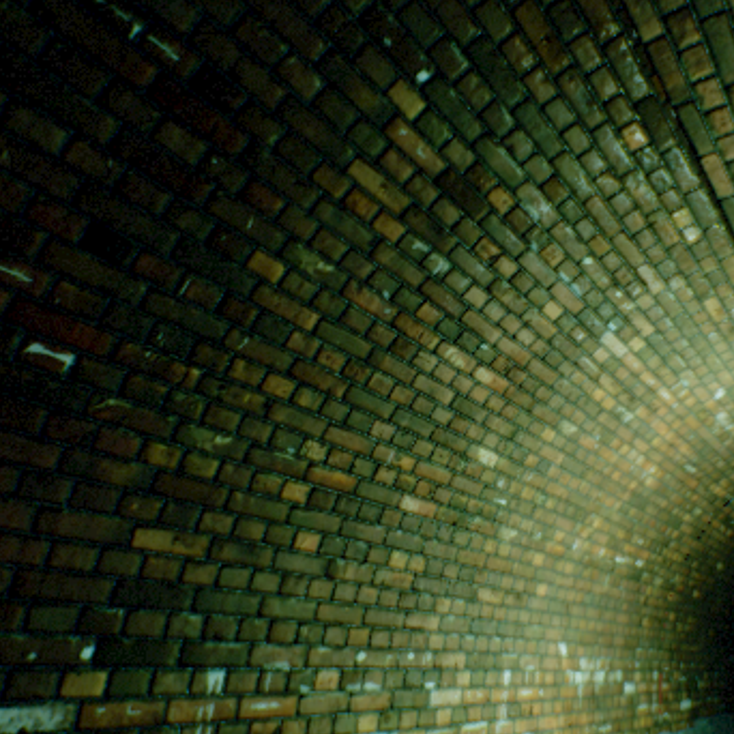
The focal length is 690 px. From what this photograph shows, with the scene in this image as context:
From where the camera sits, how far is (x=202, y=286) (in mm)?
2388

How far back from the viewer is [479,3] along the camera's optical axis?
210cm

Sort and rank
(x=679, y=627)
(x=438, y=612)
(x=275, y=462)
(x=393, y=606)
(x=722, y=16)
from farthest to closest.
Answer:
(x=679, y=627), (x=438, y=612), (x=393, y=606), (x=275, y=462), (x=722, y=16)

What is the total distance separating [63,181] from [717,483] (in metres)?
5.72

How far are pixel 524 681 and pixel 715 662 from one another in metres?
4.74

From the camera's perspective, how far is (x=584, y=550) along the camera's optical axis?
4.82 m

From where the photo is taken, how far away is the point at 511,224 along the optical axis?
283 cm

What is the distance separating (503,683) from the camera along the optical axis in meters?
4.09

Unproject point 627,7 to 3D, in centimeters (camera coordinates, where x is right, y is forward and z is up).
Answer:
(80, 201, 109)

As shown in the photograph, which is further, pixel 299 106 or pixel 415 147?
pixel 415 147

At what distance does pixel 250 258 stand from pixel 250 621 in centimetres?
141

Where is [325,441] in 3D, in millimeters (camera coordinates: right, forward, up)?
(-158, 2949, -314)

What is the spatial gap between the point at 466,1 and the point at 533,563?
339 cm

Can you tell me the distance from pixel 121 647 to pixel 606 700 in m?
4.23

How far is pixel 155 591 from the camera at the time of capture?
2.51m

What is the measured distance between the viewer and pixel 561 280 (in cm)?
318

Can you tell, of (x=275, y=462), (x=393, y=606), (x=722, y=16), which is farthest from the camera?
(x=393, y=606)

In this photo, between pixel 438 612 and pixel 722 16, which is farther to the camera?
pixel 438 612

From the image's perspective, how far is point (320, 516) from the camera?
3.02m

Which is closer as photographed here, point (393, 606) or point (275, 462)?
point (275, 462)

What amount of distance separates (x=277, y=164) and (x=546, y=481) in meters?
2.72

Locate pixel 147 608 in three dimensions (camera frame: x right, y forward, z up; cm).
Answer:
(-73, 248, -83)

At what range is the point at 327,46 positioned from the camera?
210cm
